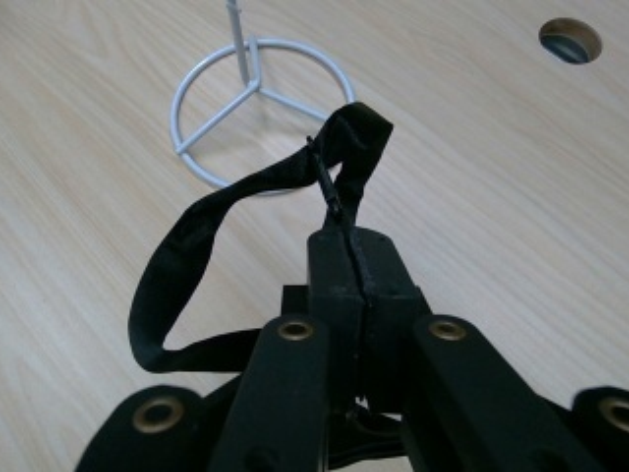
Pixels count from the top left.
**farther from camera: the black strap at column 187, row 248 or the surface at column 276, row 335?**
black strap at column 187, row 248

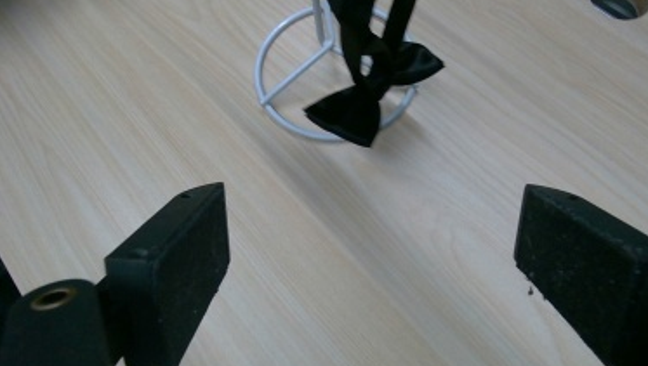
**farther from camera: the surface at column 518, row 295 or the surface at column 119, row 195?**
surface at column 119, row 195

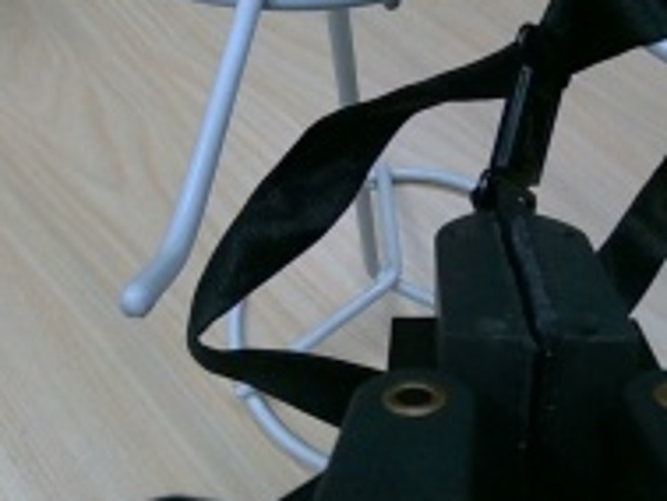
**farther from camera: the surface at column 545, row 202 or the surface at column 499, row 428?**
surface at column 545, row 202

